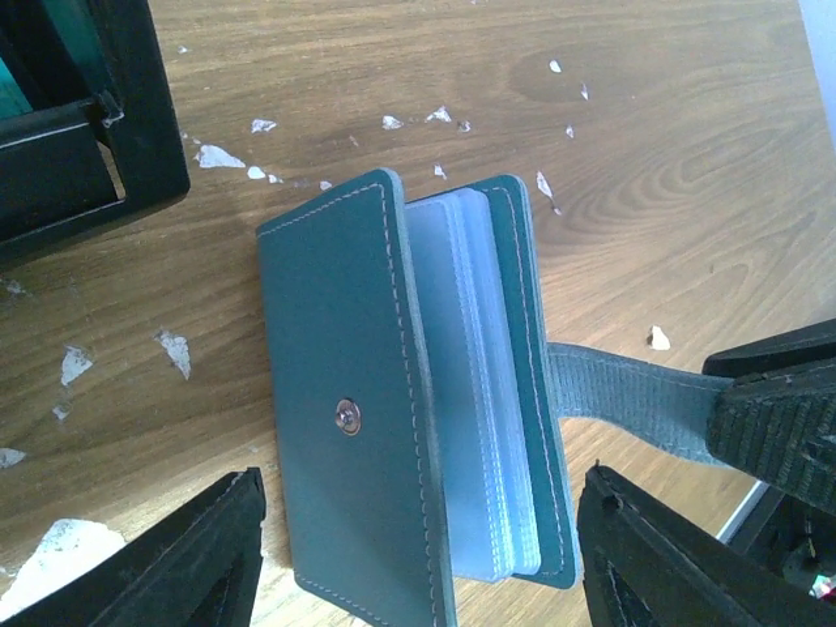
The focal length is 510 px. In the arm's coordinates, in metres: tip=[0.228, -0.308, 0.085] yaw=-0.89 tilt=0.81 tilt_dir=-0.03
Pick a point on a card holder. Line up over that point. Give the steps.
Card holder: at (405, 312)
Going straight down, the gripper lands at: (372, 487)
Offset right in the image: about -0.002 m
Offset up in the image: about 0.036 m
Image right, in the arm's axes = (cos(yaw), sin(yaw)) = (cos(-0.89), sin(-0.89)) = (0.629, -0.777)
Image up, in the arm's axes = (-sin(yaw), cos(yaw)) = (0.777, 0.629)
Move = offset right * image right + offset up * image up = -0.002 * (0.629, -0.777) + 0.036 * (0.777, 0.629) = (0.027, 0.024) m
Target = tip + move = (0.228, -0.308) + (0.027, 0.024) = (0.255, -0.284) m
Length of the move = sqrt(0.027^2 + 0.024^2) = 0.036 m
Already lined up (within 0.02 m)? 0.036 >= 0.02, so no
